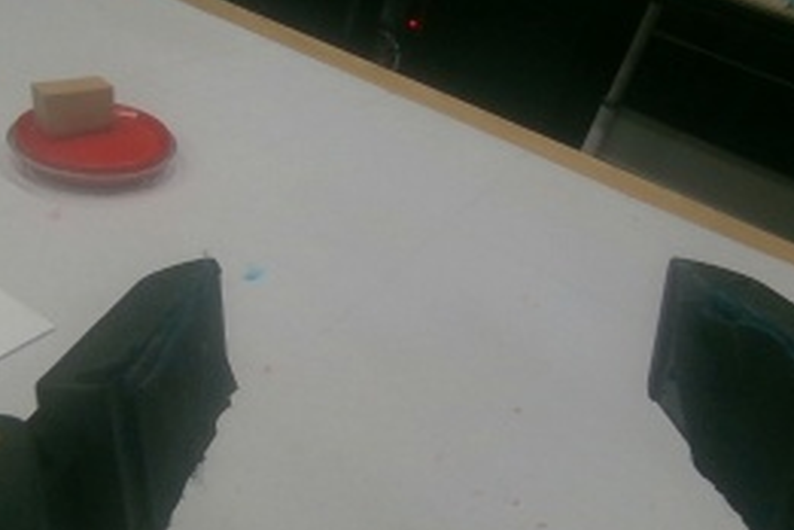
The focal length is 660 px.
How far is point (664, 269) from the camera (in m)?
0.394
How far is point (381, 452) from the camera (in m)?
0.235
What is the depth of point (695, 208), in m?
0.511
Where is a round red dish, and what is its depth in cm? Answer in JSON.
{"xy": [117, 153], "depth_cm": 32.7}
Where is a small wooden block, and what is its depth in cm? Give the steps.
Position in the image: (74, 102)
Opposite edges: (34, 111), (112, 102)
Size in the image = √((112 - 34)² + (111 - 102)²) = 79 px
Real size ≈ 3.6 cm
Distance = focal length × real size / size in the image = 660 × 3.6 / 79 = 30.1 cm
